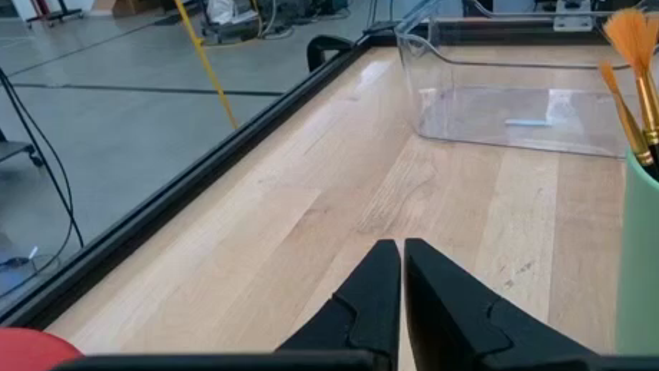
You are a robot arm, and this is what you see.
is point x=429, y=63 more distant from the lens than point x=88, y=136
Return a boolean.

False

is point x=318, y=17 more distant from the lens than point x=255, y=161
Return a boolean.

True

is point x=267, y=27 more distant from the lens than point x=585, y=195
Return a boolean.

True

